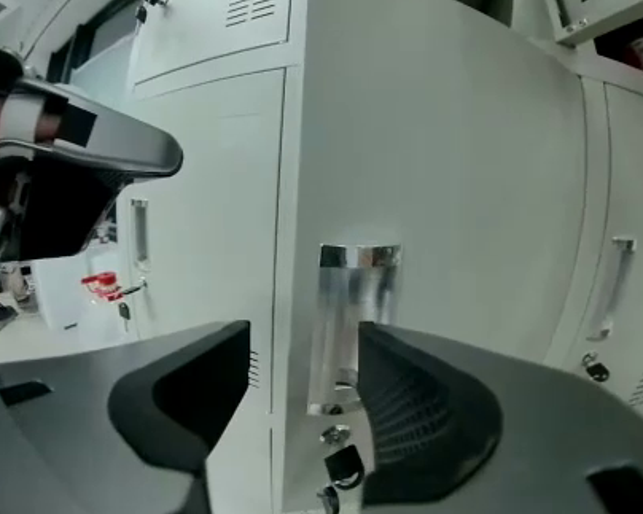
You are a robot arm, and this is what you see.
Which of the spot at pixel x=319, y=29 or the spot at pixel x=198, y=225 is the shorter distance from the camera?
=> spot at pixel x=319, y=29
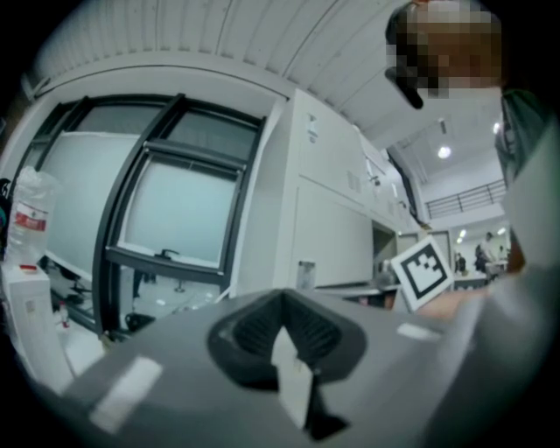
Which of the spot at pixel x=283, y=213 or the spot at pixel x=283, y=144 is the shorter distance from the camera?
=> spot at pixel x=283, y=213
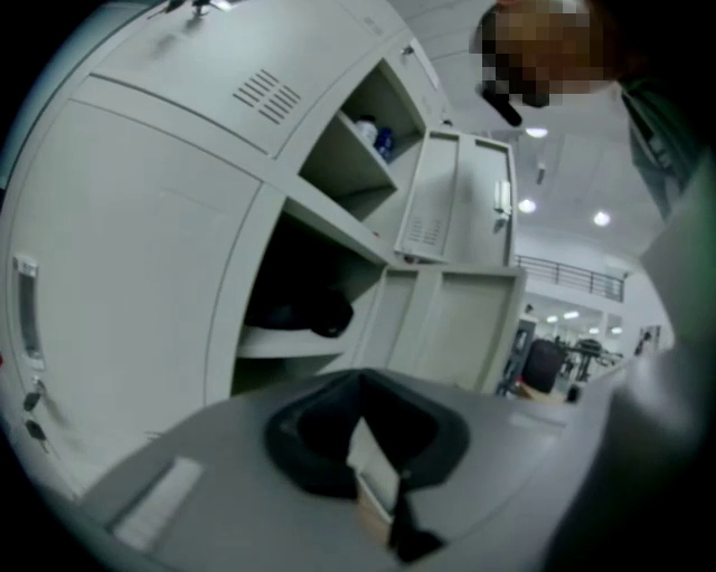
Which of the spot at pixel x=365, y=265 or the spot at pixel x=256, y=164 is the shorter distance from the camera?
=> spot at pixel x=256, y=164
